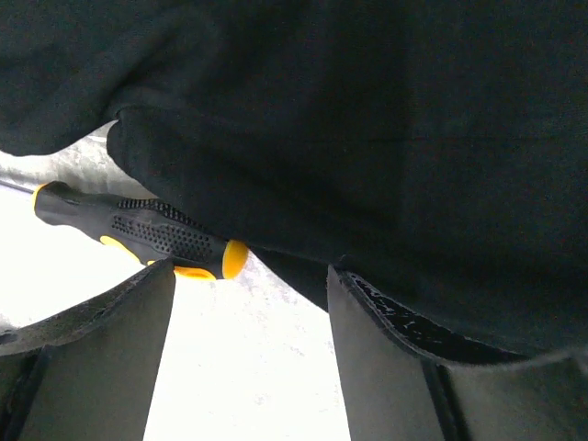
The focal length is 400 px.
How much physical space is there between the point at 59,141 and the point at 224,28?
85 millimetres

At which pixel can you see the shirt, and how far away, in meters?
(429, 138), 0.129 meters

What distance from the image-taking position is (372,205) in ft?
0.458

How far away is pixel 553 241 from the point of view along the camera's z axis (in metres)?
0.132

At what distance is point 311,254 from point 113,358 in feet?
0.249

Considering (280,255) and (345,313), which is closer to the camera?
(345,313)

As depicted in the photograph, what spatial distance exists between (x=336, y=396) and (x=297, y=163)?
4.75 inches

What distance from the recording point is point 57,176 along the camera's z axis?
0.601 ft

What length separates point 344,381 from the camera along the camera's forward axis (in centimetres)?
11.5

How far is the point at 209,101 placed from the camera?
129 mm

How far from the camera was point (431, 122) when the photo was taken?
0.128 meters

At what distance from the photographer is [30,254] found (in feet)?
0.691

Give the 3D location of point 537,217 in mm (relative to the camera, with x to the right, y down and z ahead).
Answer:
(77, -1, 131)

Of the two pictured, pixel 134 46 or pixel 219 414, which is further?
pixel 219 414

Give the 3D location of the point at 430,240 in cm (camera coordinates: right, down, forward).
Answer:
(4.7, 0.7, 14.1)

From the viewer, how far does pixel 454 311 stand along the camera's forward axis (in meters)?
0.138

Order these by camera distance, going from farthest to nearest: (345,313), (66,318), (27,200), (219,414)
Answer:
(219,414) → (27,200) → (345,313) → (66,318)

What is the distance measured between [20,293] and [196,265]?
15.1 centimetres
